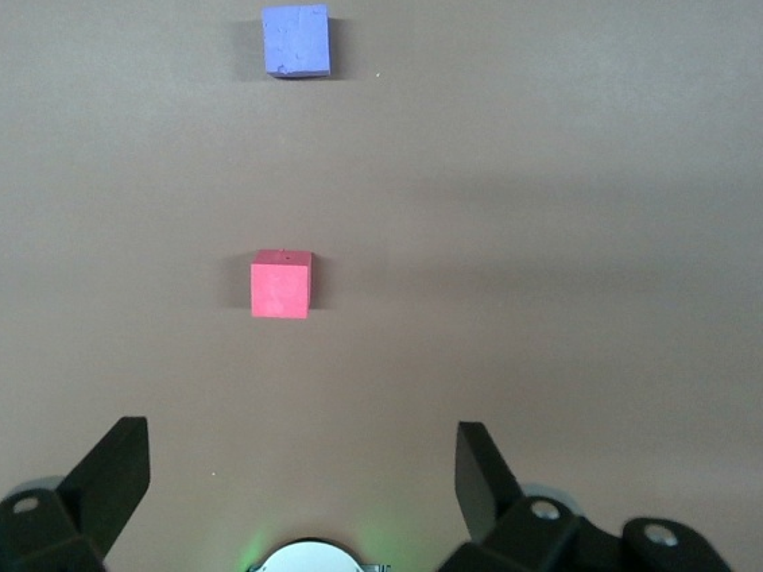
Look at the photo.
The pinkish-red cube at pixel column 279, row 271 stays still: does the gripper need to go right to line up with it? True or false?
False
For moving the purple block at pixel column 294, row 29 to the pinkish-red cube at pixel column 279, row 271, state the direction in the image: up or down.
down
which way from the purple block at pixel column 294, row 29 is the gripper in the image, left or right?
right
